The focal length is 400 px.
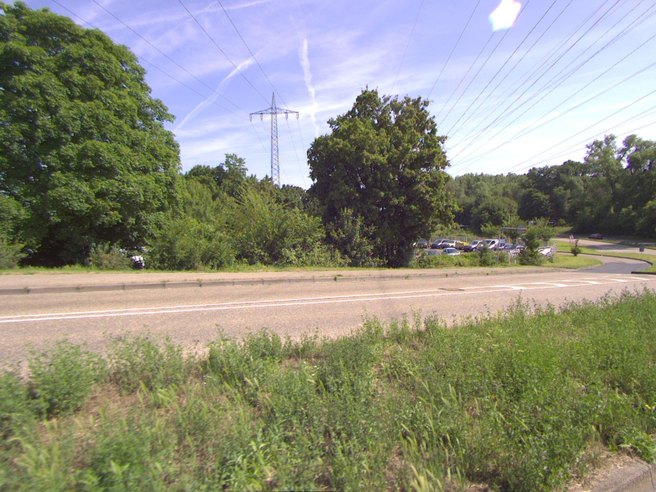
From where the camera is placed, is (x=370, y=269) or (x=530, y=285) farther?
(x=370, y=269)

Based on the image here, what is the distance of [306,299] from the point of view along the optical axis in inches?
325

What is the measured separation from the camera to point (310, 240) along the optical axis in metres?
21.4

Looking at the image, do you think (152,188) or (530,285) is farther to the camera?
(152,188)

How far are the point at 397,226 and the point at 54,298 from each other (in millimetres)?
18417

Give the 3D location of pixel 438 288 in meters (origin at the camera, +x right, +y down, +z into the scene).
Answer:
(3.02, 1.13, 11.23)

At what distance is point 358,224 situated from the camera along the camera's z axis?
2180cm

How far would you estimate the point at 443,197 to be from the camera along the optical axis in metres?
22.5

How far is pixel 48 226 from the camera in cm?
1481

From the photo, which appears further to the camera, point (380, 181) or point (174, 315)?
point (380, 181)

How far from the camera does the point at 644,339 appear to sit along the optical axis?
490 cm

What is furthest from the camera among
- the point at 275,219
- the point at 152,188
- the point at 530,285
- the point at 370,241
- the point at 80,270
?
the point at 370,241

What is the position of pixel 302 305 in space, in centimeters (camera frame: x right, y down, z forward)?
(-46, 103, 725)

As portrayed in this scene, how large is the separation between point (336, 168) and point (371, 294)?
13.8 metres

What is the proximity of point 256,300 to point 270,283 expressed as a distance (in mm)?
3715

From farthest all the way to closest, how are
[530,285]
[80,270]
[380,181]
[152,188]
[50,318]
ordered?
[380,181] → [152,188] → [530,285] → [80,270] → [50,318]

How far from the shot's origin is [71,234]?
13.9m

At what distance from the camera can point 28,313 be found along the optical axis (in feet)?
18.2

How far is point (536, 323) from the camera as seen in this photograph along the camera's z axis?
497cm

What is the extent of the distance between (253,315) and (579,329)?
434 cm

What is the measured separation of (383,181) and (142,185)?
40.4 ft

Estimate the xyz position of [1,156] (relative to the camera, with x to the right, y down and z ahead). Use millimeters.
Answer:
(-11276, -2989, 13383)

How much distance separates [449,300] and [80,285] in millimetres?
8542
